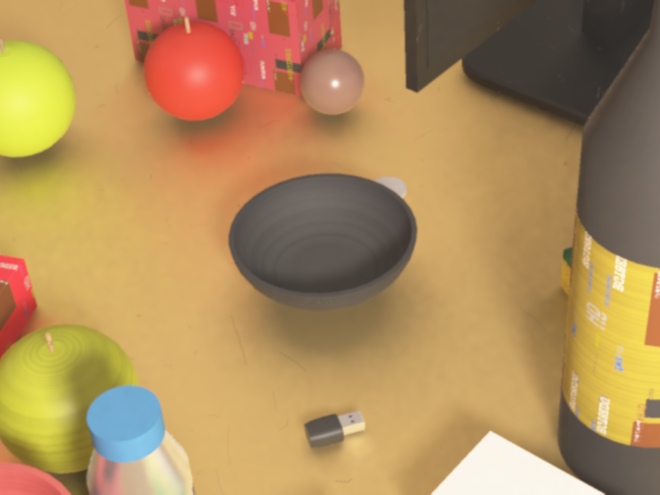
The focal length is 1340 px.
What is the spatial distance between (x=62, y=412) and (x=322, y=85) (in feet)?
1.050

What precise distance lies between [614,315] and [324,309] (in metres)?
0.200

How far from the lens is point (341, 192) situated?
79.3 cm

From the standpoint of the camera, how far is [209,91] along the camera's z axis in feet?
2.818

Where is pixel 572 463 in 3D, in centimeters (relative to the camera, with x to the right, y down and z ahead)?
(11.8, 10.5, 65.3)

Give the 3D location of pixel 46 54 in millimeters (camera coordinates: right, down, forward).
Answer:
(-181, -123, 850)

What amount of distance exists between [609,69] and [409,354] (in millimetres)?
285

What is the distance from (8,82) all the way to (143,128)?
10.2 cm

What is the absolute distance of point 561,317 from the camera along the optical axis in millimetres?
736

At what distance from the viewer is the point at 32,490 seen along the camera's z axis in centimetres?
57.8

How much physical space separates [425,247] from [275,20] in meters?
0.196

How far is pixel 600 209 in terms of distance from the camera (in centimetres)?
54.4

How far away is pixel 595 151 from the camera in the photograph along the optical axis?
537 mm

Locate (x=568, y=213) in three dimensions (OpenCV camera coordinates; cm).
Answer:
(14.2, -2.0, 80.1)

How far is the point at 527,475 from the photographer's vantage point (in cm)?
60.9

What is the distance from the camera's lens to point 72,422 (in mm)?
631

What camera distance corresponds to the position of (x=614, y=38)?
91.6 cm
